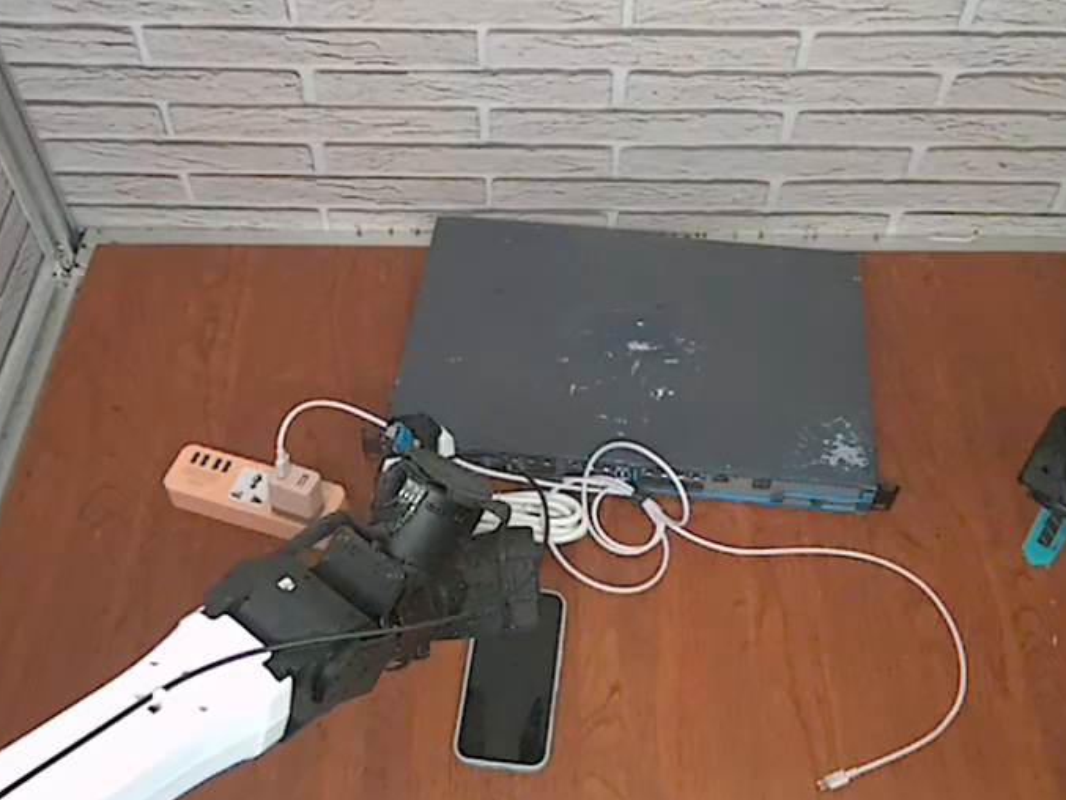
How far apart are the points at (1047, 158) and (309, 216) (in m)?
0.786
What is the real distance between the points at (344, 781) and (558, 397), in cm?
37.8
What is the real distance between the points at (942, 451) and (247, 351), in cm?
68.0
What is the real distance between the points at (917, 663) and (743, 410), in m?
0.261
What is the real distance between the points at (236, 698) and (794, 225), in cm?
89.2
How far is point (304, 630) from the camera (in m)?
0.565
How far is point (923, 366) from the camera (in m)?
1.135
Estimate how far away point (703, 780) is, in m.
0.876
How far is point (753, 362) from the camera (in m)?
1.084
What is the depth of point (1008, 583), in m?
0.986
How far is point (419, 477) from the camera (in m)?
0.630
